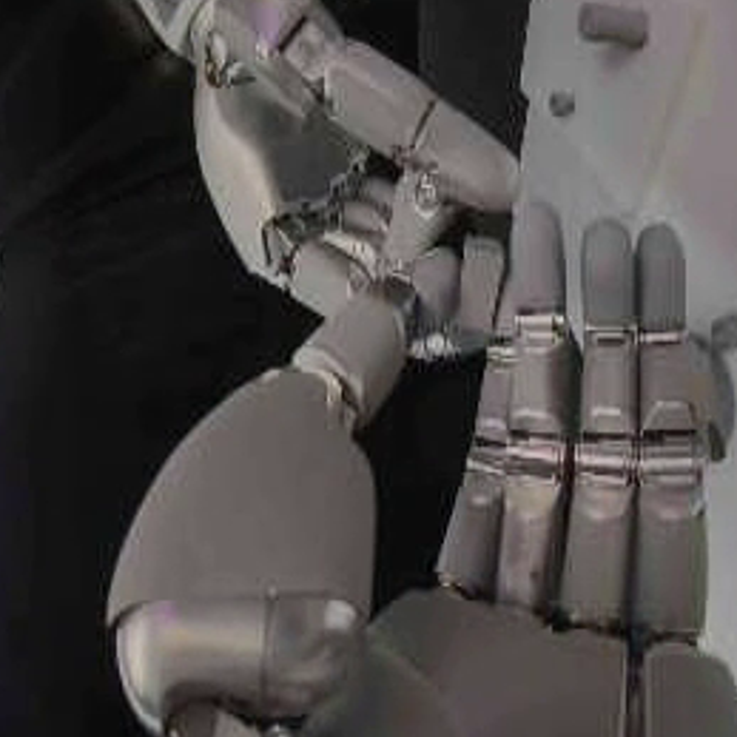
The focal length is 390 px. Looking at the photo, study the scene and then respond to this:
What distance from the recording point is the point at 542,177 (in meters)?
0.30

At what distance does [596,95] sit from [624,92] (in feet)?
0.09

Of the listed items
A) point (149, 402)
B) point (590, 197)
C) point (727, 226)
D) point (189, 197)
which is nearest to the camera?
point (727, 226)

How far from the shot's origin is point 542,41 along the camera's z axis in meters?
0.23

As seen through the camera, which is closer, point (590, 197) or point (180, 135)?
point (590, 197)

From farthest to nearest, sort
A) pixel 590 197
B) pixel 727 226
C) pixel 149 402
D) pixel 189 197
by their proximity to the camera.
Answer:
1. pixel 189 197
2. pixel 149 402
3. pixel 590 197
4. pixel 727 226

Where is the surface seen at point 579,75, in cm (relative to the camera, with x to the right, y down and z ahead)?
(13.1, -15.3, 20.0)

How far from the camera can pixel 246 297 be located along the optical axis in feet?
3.12

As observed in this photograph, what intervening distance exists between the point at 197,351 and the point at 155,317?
19.9cm

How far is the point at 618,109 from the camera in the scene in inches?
6.87

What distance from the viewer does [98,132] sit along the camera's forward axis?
3.799 feet

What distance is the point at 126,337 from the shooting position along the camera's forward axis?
3.133ft

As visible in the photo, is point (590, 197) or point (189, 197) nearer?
point (590, 197)

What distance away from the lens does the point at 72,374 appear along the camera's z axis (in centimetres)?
91.3

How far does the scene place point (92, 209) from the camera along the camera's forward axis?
1308mm

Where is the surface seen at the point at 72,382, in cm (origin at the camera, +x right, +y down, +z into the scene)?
(-80.4, 2.8, 89.9)

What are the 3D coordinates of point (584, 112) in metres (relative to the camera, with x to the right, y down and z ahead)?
(0.135, -0.134, 0.206)

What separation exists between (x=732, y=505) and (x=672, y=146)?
16.1 cm

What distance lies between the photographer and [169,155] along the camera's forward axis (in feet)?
4.08

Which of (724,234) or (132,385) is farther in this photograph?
(132,385)

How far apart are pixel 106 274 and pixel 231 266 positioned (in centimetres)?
48.7

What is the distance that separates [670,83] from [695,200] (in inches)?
1.95

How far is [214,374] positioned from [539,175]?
752 mm
